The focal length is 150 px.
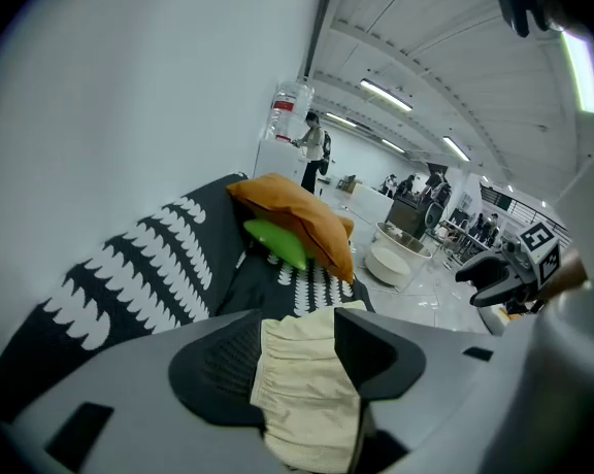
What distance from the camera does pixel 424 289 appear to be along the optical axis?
62.37 inches

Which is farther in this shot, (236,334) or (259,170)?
(259,170)

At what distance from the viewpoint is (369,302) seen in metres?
0.607

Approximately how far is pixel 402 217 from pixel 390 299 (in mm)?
2640

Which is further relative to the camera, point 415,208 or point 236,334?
point 415,208

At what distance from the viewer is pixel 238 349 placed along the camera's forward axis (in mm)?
72

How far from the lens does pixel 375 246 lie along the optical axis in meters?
1.609

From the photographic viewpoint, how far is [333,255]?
0.507m

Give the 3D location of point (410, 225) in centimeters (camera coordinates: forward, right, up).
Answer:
(288.1, 240.5, 24.3)

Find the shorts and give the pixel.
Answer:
(305, 390)

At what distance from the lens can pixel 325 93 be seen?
379.9cm

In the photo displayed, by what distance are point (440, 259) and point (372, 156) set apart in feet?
16.156

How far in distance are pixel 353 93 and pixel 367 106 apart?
91.2cm

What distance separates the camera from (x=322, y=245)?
0.501 meters

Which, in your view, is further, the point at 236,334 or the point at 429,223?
the point at 429,223

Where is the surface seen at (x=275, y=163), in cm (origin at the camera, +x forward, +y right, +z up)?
(105.1, -15.1, 53.0)

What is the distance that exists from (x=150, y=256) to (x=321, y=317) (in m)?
0.436

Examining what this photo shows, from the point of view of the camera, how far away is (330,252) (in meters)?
0.505
